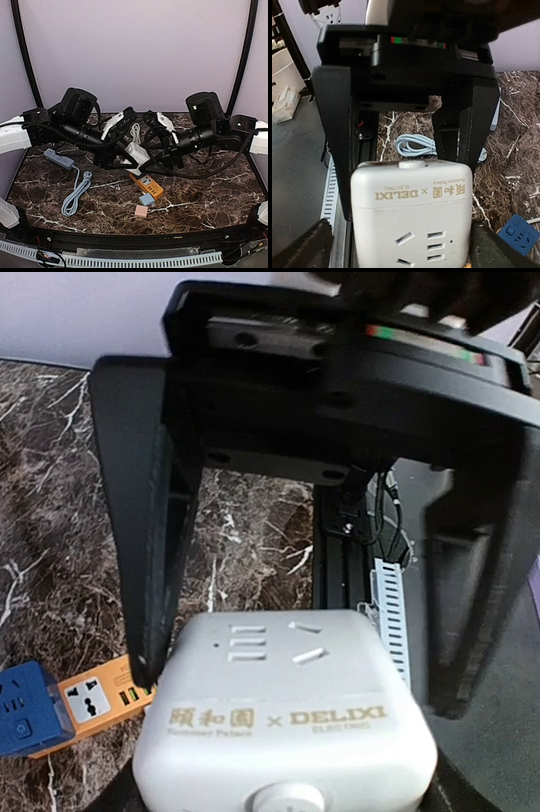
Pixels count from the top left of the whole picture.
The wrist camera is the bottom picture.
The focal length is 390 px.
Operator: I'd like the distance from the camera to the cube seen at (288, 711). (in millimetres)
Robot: The cube seen at (288, 711) sits about 67mm away.
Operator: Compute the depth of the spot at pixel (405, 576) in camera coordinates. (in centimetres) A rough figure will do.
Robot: 50cm.
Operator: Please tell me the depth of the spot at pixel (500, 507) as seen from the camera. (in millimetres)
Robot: The camera is 85mm from the spot at pixel (500, 507).
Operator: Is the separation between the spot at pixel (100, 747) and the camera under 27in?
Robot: yes
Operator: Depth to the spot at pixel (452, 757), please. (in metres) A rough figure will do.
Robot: Roughly 0.07m.
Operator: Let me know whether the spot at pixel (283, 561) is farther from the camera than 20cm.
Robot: yes
